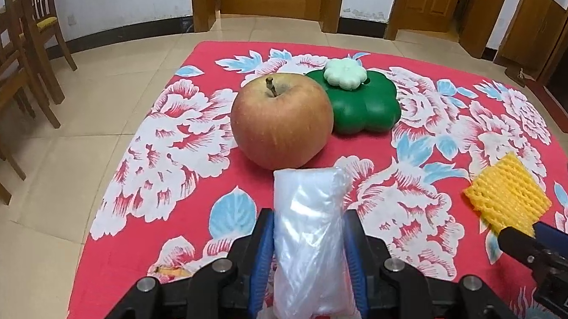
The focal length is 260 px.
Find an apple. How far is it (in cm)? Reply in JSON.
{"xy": [281, 115], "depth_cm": 15.1}
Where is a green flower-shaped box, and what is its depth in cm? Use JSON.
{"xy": [370, 107], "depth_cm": 21.8}
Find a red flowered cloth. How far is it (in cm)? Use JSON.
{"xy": [182, 193], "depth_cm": 16.7}
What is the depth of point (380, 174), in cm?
19.9
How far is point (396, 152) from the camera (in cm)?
21.7
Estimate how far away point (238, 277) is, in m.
0.073
